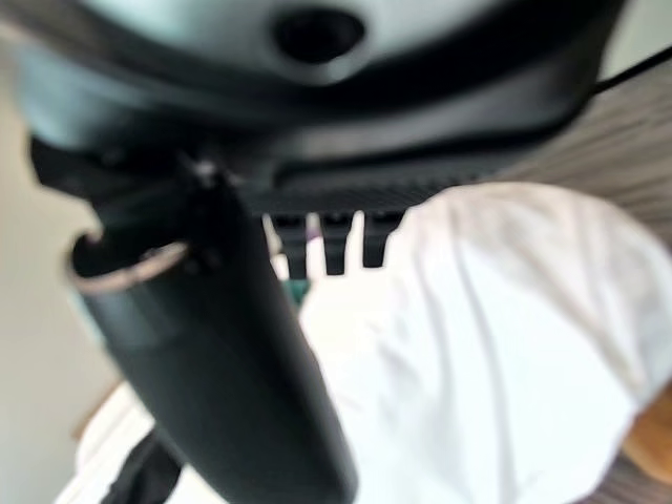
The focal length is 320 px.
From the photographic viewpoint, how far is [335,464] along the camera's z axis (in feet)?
0.235

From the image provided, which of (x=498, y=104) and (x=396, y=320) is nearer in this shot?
(x=498, y=104)

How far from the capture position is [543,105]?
5.4 centimetres

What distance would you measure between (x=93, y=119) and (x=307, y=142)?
1.30 inches

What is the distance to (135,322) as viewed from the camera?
4.9 cm

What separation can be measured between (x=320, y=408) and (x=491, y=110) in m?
0.066

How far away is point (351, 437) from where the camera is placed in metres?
0.305

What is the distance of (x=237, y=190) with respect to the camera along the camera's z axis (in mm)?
62

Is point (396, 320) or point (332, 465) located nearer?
point (332, 465)

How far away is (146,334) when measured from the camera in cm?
4.9

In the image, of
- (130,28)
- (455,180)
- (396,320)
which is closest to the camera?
(130,28)

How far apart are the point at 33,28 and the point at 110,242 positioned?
29 mm

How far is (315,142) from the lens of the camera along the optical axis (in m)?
0.055

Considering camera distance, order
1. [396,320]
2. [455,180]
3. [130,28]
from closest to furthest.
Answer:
[130,28] < [455,180] < [396,320]

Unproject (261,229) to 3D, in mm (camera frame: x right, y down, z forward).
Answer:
(-15, -7, 63)

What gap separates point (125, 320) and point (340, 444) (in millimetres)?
55

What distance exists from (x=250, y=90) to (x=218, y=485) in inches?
2.83

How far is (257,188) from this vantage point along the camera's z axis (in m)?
0.064

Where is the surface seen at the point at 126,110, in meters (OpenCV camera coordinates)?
(-0.032, -0.023, 0.048)

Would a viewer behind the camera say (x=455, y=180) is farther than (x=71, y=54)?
Yes

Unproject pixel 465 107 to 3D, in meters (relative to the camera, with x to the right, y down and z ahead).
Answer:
(0.021, -0.025, 0.051)

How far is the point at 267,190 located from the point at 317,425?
0.166ft

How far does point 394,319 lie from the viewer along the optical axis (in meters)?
0.330
